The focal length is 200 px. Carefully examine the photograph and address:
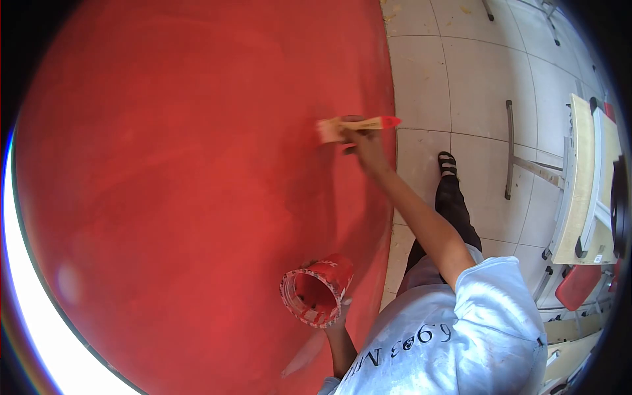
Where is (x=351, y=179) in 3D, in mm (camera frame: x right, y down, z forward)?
(97, -75, 561)

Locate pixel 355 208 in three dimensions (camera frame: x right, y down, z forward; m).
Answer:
(0.119, 0.009, 0.616)

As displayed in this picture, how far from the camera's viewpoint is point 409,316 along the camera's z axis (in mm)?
273

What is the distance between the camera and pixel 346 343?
325 mm

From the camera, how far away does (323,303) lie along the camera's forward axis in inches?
11.47

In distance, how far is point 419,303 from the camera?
11.44 inches

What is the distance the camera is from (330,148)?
439 millimetres

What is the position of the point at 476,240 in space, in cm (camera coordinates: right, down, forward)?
(45.5, 9.9, 44.0)

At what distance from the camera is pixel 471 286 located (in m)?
0.19

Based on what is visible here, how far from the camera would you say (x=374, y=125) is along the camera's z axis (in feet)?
1.12

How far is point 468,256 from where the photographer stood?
268 mm

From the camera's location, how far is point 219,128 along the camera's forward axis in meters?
0.23
